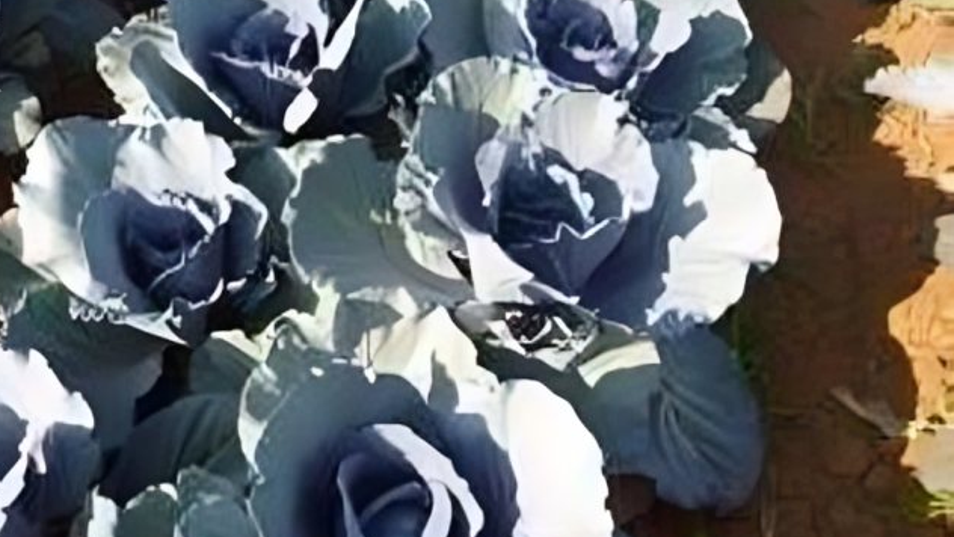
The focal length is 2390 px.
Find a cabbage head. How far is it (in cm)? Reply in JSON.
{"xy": [533, 208], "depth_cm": 228.3}
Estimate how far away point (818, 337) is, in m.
2.581
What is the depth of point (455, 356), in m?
2.067
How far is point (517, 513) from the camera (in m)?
2.028
